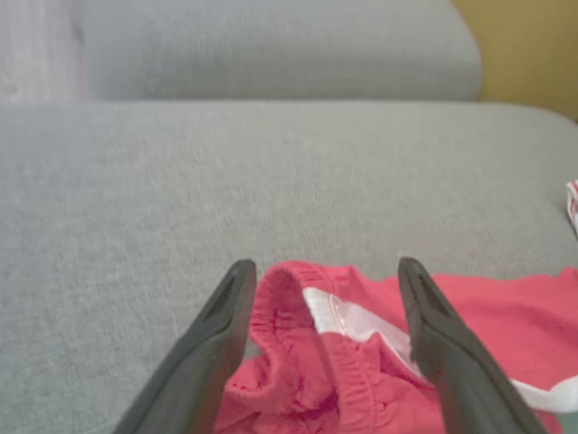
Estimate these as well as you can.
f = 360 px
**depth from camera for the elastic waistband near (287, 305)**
6.6 inches

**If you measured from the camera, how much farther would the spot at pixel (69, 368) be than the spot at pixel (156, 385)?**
3.7 inches

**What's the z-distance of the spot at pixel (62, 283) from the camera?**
7.1 inches

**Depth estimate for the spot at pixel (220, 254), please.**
8.3 inches

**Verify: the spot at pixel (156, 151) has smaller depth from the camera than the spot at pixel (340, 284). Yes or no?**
No

